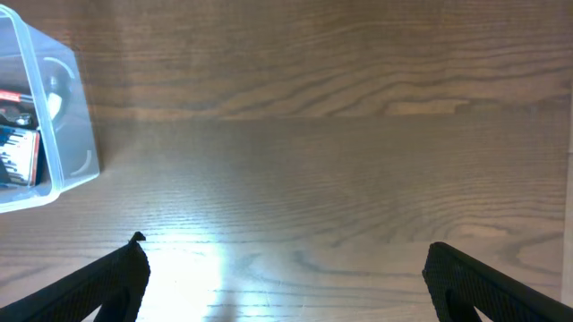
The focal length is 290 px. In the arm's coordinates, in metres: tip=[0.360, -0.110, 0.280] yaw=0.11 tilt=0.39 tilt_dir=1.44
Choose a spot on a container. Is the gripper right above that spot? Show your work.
Container: at (38, 65)
Going straight down, the gripper lands at: (263, 174)
Error right in the picture ≈ -0.211 m
Error up in the picture ≈ 0.112 m
Picture right, in the arm's axes = (cos(yaw), sin(yaw)) = (cos(0.11), sin(0.11)) = (0.994, 0.110)
Picture up, in the arm's axes = (-sin(yaw), cos(yaw)) = (-0.110, 0.994)
Move = error right · picture right + error up · picture up = -0.211 · (0.994, 0.110) + 0.112 · (-0.110, 0.994) = (-0.222, 0.088) m
New position = tip + move = (0.360, -0.110) + (-0.222, 0.088) = (0.138, -0.022) m
Length of the move = √((-0.222)² + 0.088²) = 0.239 m
Lined up (within 0.02 m)? 0.239 ≥ 0.02, so no
